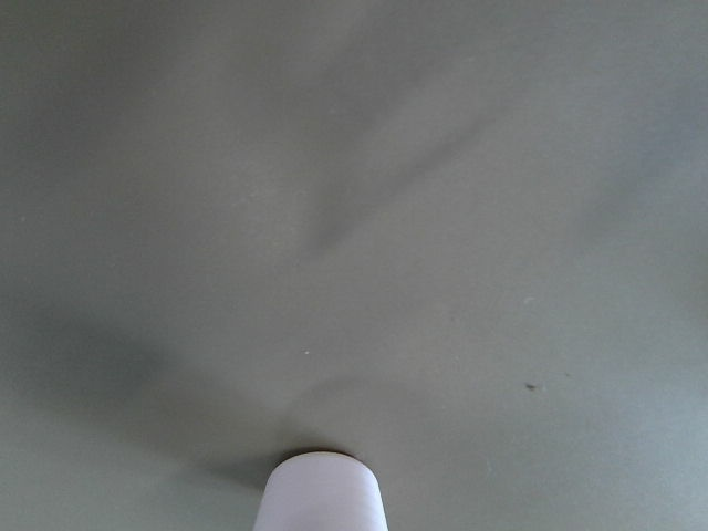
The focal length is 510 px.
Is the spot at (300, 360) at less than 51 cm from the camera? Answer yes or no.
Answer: Yes
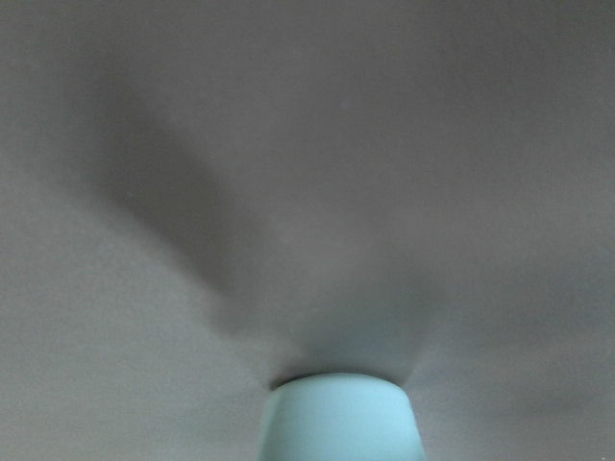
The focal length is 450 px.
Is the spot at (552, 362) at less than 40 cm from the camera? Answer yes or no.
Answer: Yes
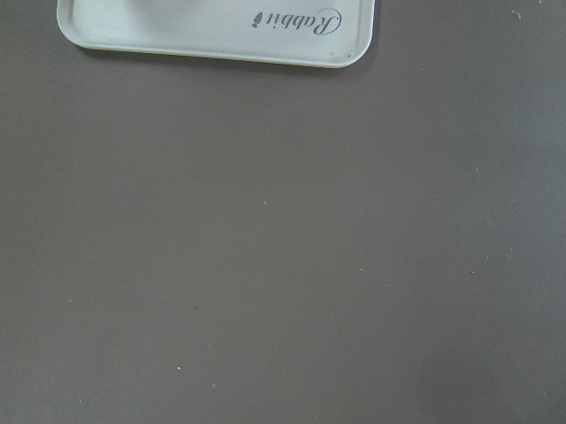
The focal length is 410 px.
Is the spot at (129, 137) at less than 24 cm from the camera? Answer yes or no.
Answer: No
